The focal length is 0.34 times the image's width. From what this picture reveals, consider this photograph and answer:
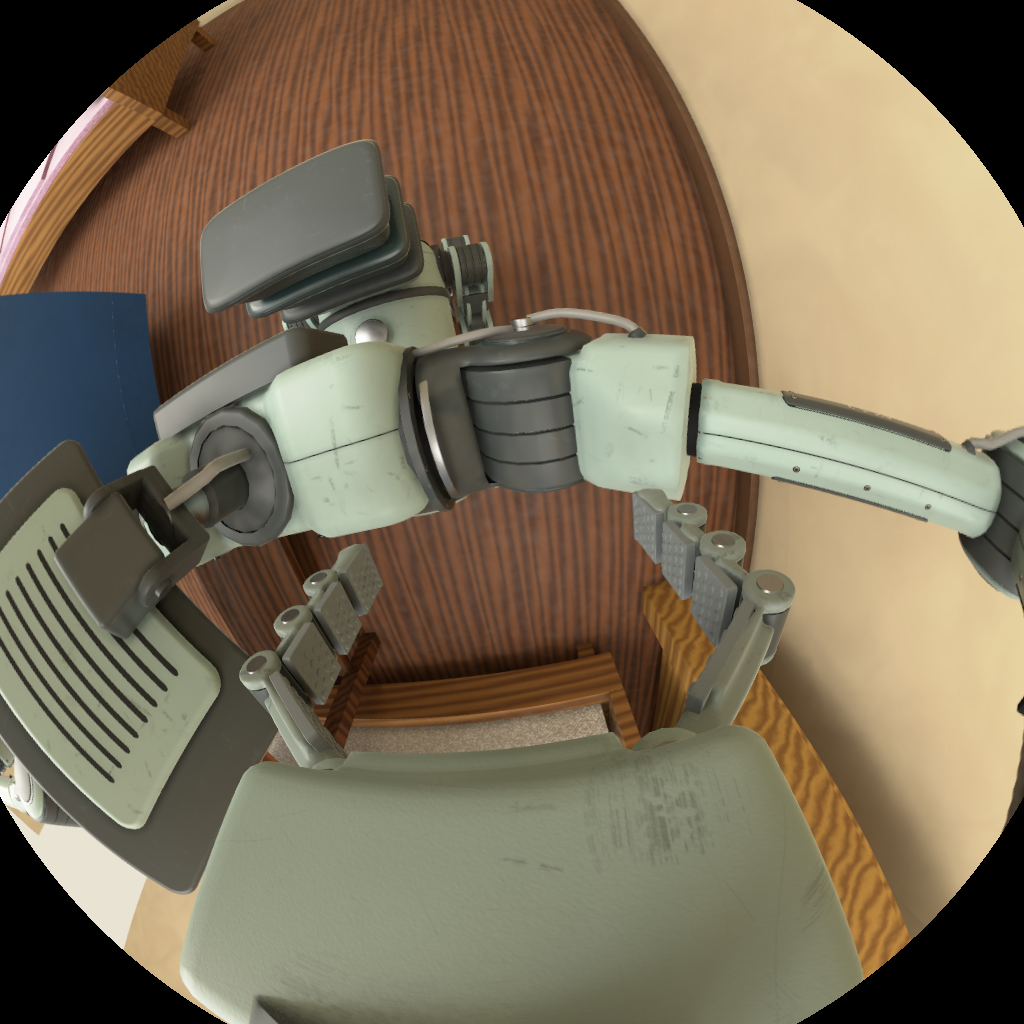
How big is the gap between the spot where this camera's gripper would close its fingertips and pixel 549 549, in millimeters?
1010

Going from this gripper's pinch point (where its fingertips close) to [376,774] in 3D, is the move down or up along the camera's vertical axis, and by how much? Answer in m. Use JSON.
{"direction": "down", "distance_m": 0.026}

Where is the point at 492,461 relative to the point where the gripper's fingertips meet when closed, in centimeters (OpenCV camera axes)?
(-0.7, -4.5, 7.6)

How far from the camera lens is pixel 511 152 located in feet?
2.17

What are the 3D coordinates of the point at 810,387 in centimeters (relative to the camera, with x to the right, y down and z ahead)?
(78.4, -32.7, 65.3)

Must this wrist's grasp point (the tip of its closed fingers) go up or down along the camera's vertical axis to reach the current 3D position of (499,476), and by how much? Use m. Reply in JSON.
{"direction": "up", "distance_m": 0.035}

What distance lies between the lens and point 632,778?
3.1 centimetres

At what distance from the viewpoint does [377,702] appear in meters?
1.12

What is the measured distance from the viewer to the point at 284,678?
76mm

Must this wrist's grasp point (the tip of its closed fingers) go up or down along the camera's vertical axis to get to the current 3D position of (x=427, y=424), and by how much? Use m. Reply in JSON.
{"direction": "up", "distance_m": 0.061}

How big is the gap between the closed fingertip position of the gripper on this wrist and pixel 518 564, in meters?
1.02

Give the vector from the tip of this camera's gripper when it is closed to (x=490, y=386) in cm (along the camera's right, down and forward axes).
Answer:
(-0.7, -8.2, 3.9)

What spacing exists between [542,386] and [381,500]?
4.21 inches

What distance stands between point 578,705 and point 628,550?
21.75 inches

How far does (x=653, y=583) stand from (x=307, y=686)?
1.29 meters

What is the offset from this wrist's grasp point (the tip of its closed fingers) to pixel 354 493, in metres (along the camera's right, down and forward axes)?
(-0.081, -0.023, 0.032)

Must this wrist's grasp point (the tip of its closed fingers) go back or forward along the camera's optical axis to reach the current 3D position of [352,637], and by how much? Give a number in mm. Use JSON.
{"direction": "back", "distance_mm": 30}

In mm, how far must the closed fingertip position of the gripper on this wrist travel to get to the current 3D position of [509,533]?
970

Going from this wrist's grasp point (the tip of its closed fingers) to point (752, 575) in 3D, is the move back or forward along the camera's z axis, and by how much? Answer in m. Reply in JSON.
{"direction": "back", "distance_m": 0.073}

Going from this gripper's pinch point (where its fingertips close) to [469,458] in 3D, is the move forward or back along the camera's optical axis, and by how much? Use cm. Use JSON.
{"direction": "forward", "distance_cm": 7.4}
